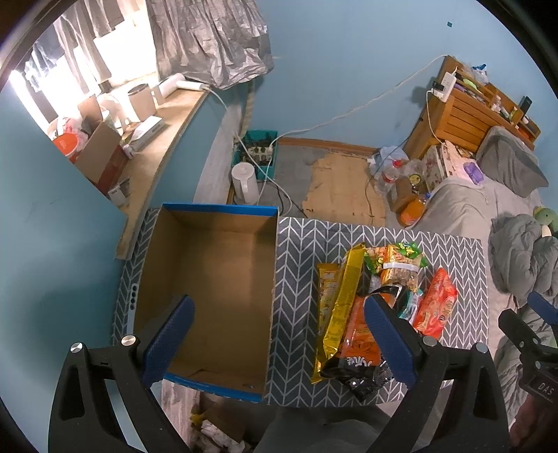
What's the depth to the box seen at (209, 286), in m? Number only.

0.407

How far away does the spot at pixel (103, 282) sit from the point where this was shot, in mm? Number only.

353

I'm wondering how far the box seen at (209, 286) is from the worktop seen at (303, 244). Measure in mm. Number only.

210

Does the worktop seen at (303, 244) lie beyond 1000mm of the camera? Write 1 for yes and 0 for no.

0

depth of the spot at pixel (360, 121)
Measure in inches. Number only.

46.8

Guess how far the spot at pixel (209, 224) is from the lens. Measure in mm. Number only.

425

